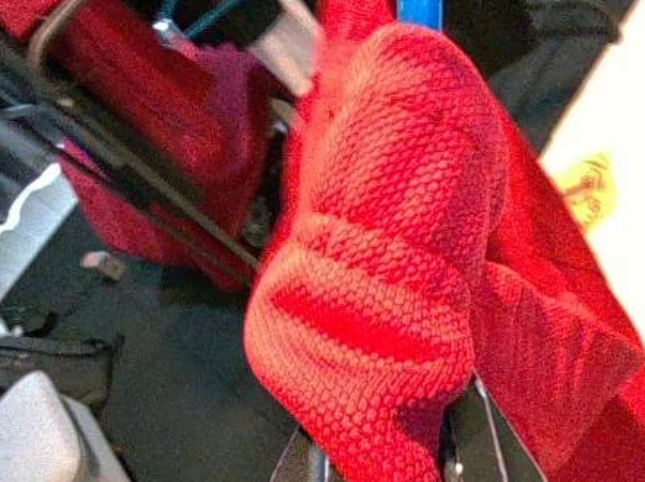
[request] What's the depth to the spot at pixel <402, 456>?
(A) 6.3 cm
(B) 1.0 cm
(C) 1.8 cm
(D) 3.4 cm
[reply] A
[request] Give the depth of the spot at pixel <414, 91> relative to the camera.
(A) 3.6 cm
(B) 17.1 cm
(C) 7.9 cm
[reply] C
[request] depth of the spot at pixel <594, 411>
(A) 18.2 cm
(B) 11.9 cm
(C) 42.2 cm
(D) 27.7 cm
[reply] B
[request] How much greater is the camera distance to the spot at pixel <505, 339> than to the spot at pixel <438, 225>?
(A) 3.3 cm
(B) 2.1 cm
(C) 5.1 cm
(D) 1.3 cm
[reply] A
